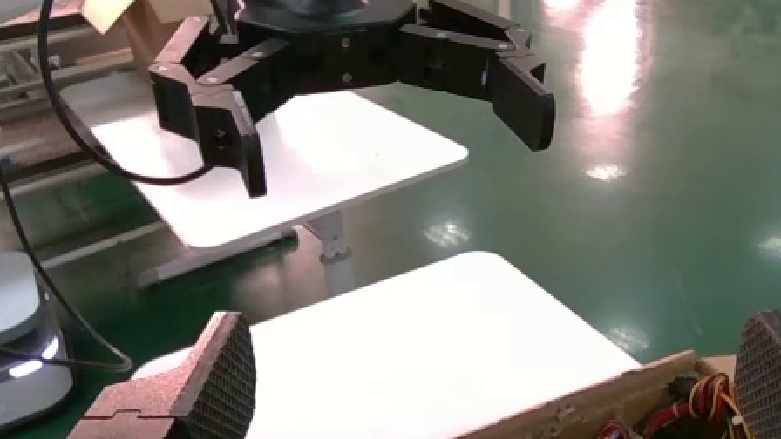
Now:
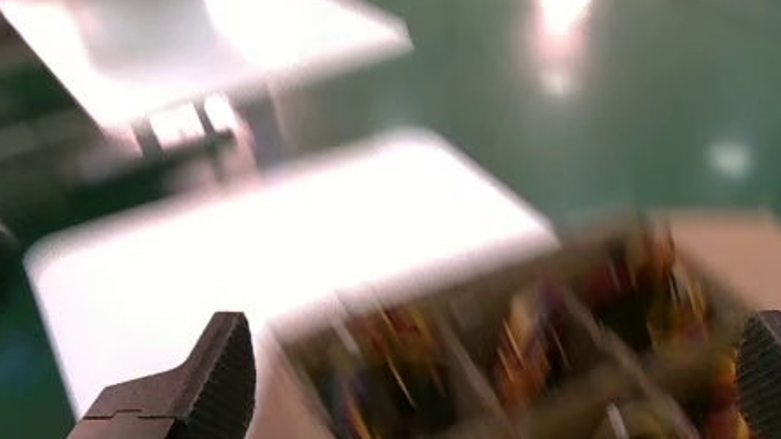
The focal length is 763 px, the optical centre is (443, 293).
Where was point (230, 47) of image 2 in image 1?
[304, 166]
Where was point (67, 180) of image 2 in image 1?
[143, 281]
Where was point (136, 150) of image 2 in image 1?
[207, 251]
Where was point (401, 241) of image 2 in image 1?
[468, 354]
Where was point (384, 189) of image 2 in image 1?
[450, 303]
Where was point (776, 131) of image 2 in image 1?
out of view
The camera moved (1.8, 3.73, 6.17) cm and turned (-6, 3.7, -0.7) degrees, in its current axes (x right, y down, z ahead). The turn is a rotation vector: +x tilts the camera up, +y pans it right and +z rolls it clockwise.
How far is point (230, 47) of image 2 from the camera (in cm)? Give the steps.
Match in image 1: (304, 166)
Lens distortion: small
With the camera's turn undone = (304, 166) rotated by (6, -3.7, 0.7) degrees = (251, 78)
Disparity in y = 78 - 47 = 31 px
Pixels from centre = 78 - 293 = -215 px
Depth = (focal length * move down - pixels from centre * move ahead) / disparity = (763 * 3.73 - (-215) * 6.17) / 31 = (2845.99 - (-1326.55)) / 31 = 4172.54 / 31 = 134.6 cm
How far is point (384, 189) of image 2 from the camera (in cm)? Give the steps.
Match in image 1: (450, 303)
Lens distortion: small
With the camera's turn undone = (450, 303) rotated by (6, -3.7, 0.7) degrees = (401, 223)
Disparity in y = 223 - 189 = 34 px
Pixels from centre = 223 - 293 = -70 px
Depth = (focal length * move down - pixels from centre * move ahead) / disparity = (763 * 3.73 - (-70) * 6.17) / 34 = (2845.99 - (-431.9)) / 34 = 3277.89 / 34 = 96.4 cm
